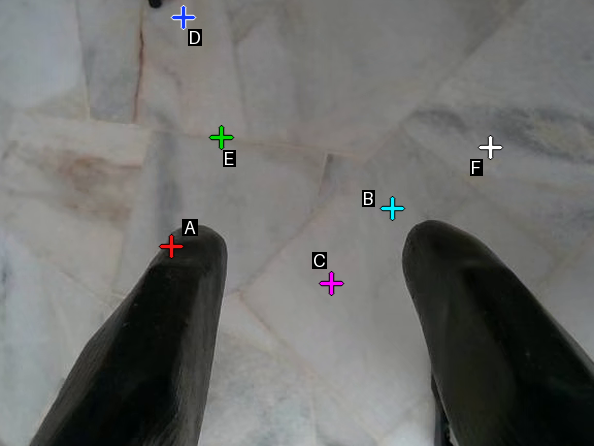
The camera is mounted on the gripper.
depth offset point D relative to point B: 14.3 cm.
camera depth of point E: 75.5 cm.
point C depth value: 67.3 cm.
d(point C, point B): 15.4 cm.
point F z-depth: 65.8 cm.
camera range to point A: 8.6 cm.
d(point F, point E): 44.9 cm.
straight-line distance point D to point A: 85.7 cm.
